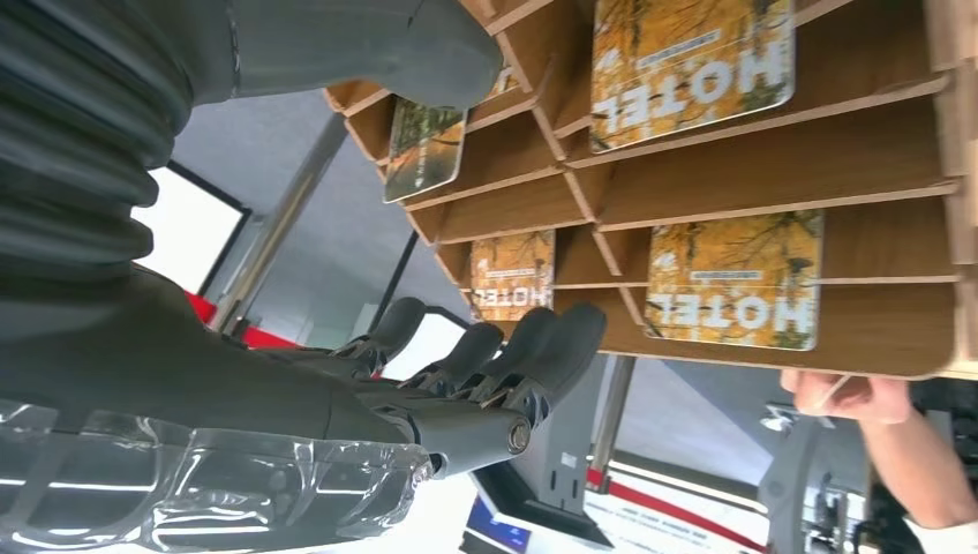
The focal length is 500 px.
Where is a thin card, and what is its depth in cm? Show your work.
Location: (735, 268)
Endpoints: (649, 270), (817, 280)
Size in pixels = sqrt((817 - 649)**2 + (280 - 270)**2) = 168 px
Real size ~ 5.3 cm
Depth = focal length * real size / size in pixels = 500 * 5.3 / 168 = 15.8 cm
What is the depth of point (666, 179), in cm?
17.0
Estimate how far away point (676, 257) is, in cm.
17.6
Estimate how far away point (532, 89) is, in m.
0.162
